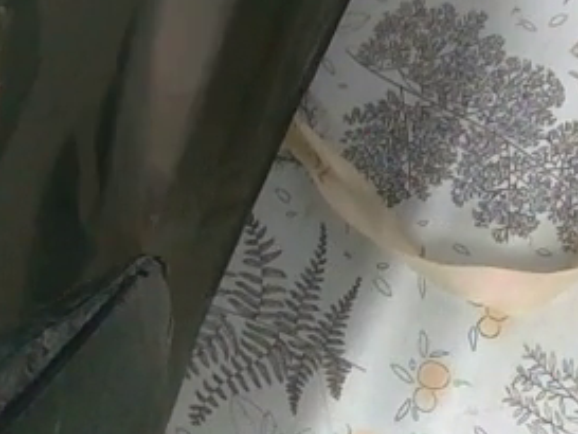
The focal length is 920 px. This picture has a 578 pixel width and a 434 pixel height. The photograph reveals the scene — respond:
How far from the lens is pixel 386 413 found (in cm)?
36.7

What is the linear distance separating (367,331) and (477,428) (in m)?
0.058

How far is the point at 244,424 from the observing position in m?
0.389

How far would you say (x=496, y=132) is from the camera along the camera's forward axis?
36.5cm

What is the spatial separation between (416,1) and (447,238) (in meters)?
0.104

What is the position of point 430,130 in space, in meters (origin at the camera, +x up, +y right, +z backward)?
(0.036, 0.060, -0.376)

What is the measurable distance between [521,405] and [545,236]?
66 mm

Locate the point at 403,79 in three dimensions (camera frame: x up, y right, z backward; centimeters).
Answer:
(5.9, 4.9, -38.4)

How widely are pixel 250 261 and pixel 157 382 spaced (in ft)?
0.814

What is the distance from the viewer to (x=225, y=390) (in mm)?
394

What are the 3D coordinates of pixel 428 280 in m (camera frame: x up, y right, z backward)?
(-0.025, 0.057, -0.365)

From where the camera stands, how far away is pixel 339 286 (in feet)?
1.252

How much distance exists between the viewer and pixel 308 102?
399 mm

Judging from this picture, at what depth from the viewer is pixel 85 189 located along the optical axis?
1.078 ft

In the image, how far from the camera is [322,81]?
1.304ft

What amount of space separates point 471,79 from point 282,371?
144mm

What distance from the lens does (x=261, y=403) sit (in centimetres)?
38.7
